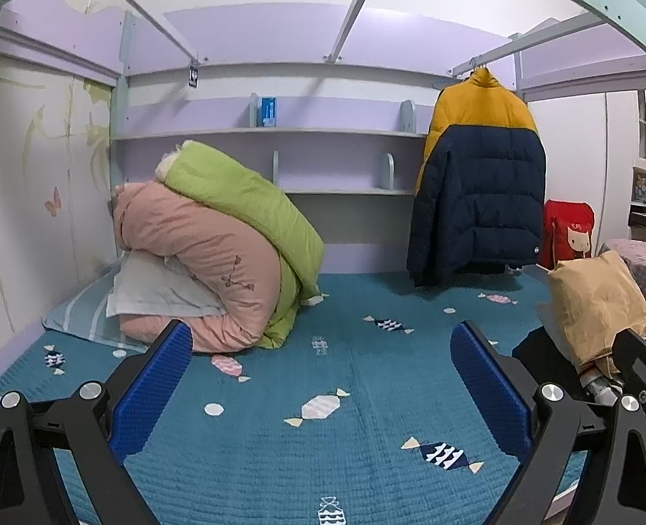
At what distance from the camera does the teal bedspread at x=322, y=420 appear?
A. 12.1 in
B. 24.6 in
B
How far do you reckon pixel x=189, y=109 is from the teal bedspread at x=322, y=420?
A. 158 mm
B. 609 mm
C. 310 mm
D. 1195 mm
D
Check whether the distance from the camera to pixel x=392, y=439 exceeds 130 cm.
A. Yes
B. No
B
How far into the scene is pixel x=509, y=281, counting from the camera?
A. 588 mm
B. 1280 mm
B
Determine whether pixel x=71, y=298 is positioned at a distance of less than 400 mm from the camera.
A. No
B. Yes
A
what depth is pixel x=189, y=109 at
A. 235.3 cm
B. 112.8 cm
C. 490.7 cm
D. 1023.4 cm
B
